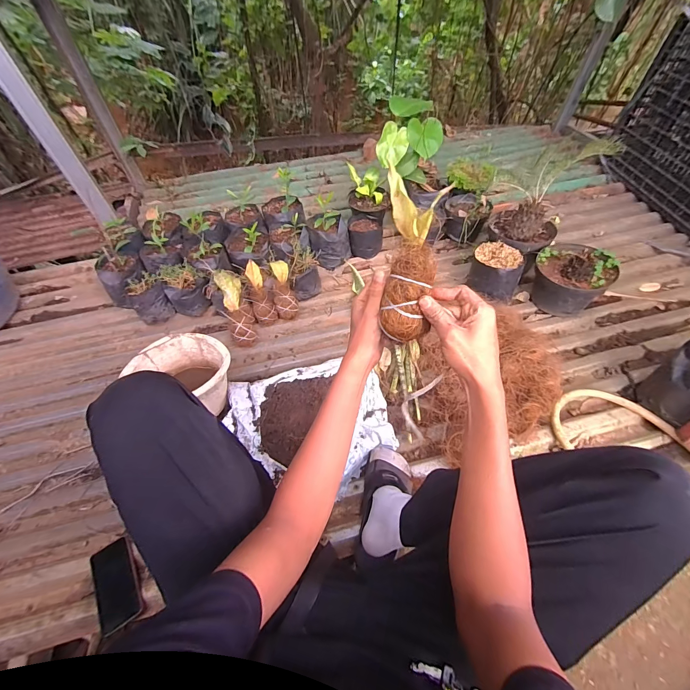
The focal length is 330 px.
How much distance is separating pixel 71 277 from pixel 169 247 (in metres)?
0.460

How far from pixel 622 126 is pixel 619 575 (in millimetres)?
1883

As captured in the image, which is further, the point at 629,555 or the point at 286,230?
the point at 286,230

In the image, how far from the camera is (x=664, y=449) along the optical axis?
79.6 centimetres

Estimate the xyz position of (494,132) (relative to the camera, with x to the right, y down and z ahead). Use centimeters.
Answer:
(83.6, -118.9, 183.7)

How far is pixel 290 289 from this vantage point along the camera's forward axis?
3.529 ft

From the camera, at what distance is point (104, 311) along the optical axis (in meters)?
1.177

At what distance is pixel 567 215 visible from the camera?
1395mm

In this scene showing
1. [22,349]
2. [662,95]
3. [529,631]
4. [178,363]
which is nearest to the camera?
[529,631]

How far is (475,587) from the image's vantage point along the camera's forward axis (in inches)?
13.77

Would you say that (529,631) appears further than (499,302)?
No

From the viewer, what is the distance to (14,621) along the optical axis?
642 millimetres

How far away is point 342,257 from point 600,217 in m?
1.096

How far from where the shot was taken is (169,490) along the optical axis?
37.5 centimetres

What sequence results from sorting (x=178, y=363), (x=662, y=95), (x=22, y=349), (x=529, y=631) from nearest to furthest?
1. (x=529, y=631)
2. (x=178, y=363)
3. (x=22, y=349)
4. (x=662, y=95)

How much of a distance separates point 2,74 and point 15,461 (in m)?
1.033

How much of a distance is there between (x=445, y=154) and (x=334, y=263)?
3.356 feet

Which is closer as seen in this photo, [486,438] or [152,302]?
[486,438]

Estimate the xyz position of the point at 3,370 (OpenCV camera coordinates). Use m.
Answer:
(-1.046, 0.079, 1.009)

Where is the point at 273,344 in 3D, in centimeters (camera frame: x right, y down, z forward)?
(-22.7, -0.1, 104.3)

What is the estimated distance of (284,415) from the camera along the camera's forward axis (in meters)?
0.845

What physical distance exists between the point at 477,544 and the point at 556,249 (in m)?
0.976

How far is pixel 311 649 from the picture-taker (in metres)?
0.365
